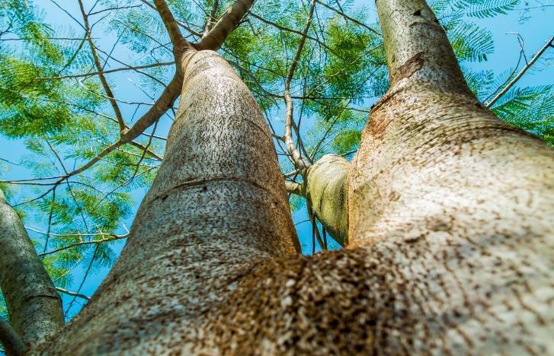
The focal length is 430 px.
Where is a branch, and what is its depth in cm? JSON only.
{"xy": [113, 71], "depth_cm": 277.2}
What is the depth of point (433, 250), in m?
0.848
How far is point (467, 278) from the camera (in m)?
0.792
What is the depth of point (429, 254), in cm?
84.7
